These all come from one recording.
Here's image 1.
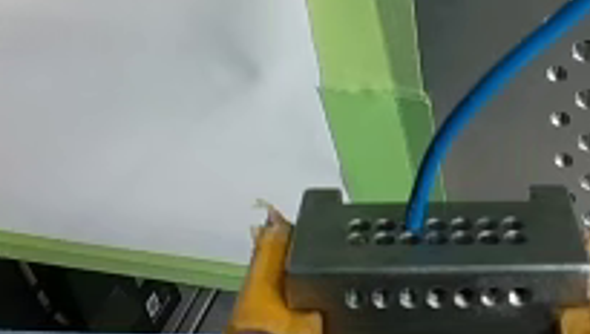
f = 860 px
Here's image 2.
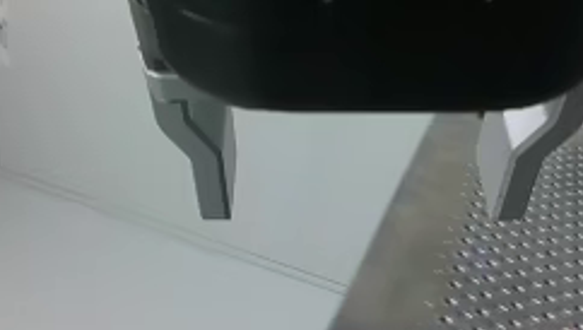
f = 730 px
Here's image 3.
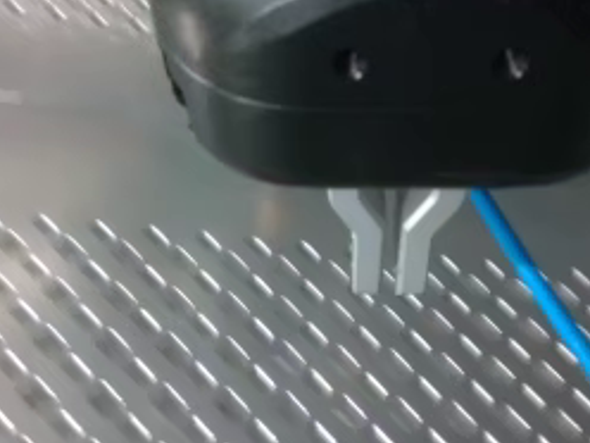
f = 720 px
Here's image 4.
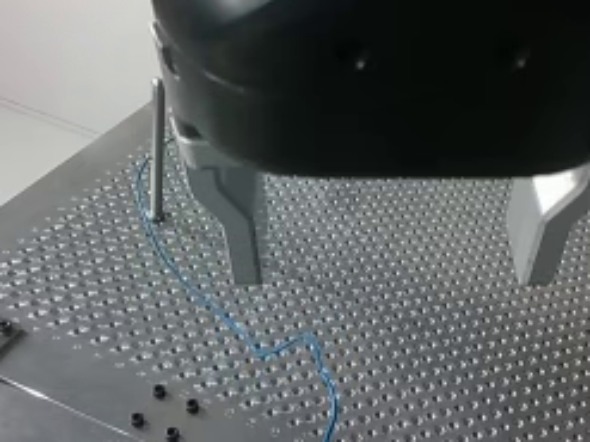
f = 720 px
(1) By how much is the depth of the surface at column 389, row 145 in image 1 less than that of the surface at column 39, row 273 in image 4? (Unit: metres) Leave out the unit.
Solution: 0.335
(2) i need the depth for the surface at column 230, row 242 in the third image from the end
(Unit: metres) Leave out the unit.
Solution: 1.603
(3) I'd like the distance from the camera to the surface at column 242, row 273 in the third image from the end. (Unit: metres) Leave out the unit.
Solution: 1.567
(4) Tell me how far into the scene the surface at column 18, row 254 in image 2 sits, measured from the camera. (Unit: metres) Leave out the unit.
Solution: 1.510
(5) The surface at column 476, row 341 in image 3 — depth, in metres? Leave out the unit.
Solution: 0.275
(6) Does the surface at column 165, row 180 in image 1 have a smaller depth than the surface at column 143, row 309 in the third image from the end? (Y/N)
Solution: Y
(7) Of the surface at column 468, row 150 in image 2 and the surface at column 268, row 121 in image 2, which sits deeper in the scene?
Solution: surface at column 268, row 121 in image 2
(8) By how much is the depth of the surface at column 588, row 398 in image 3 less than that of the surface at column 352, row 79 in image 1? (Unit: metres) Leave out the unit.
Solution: 0.056
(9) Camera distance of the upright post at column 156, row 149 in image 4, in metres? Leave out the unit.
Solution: 0.706
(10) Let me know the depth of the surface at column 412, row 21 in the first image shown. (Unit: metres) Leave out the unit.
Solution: 0.290
